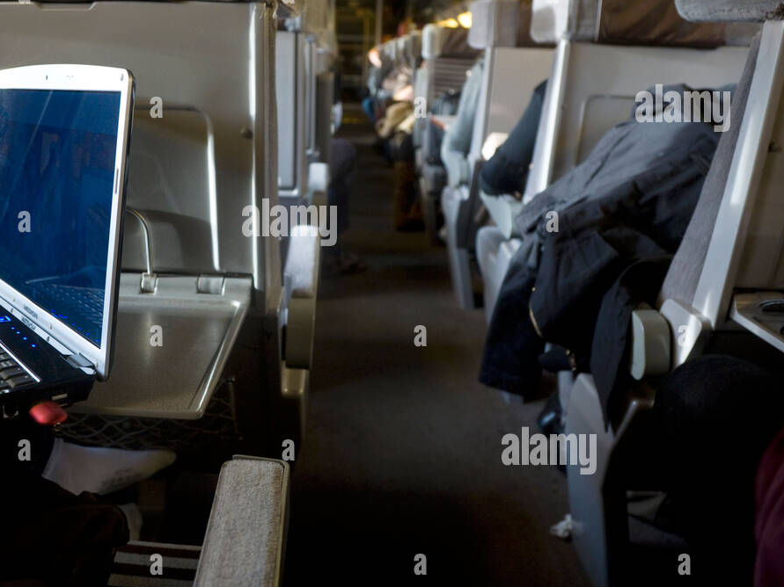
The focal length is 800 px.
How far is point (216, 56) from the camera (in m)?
0.825
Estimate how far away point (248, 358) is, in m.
0.948
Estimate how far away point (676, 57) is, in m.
1.640
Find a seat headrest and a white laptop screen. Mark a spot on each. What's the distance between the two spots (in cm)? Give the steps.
Seat headrest: pixel (617, 7), depth ≈ 157.9 cm
White laptop screen: pixel (54, 200), depth ≈ 72.5 cm
Difference in the image plane ≈ 97.1 cm
Depth difference = 157.9 - 72.5 = 85.4 cm
Distance = sqrt(difference in the image plane^2 + depth difference^2) = sqrt(97.1^2 + 85.4^2) = 129.3 cm
